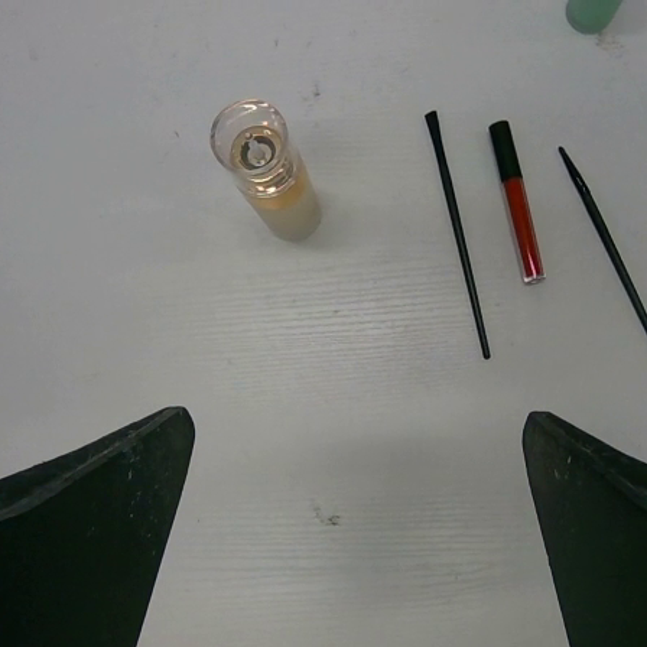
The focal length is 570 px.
If you index the photo as a matrix with rows counted from the top, does the beige bottle at pixel (250, 145) sit in an earlier row than the green bottle at pixel (584, 20)? no
Putting the green bottle at pixel (584, 20) and the beige bottle at pixel (250, 145) in a lunchbox without changing their sideways order in the image, on which side does the green bottle at pixel (584, 20) end up: right or left? right
Moving a pointer rightward across the image, is the green bottle at pixel (584, 20) reached after the beige bottle at pixel (250, 145)? yes
